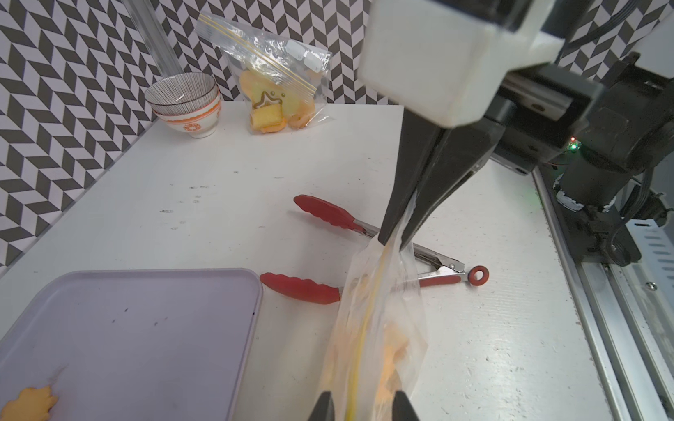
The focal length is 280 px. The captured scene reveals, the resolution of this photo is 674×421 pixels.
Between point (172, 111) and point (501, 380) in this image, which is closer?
point (501, 380)

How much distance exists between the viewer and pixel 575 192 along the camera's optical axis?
329mm

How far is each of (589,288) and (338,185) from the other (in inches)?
12.52

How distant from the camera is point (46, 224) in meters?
0.435

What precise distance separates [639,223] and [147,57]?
0.889m

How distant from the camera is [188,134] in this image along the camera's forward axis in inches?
20.83

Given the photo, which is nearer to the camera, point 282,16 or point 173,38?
point 282,16

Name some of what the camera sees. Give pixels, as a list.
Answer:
- resealable bag (380, 302)

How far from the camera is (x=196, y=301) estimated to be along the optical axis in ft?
1.017

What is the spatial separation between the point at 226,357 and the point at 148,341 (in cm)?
9.1

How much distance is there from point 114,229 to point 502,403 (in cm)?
50.8

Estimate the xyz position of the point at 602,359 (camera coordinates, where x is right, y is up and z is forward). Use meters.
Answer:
(0.242, -0.127, 0.236)

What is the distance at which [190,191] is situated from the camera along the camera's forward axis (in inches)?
17.31

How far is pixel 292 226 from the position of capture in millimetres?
371

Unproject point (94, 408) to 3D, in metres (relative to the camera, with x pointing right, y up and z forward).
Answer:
(-0.227, -0.173, 0.248)

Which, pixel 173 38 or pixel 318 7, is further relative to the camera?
pixel 173 38

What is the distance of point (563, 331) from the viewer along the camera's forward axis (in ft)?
0.837

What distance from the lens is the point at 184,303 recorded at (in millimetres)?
309
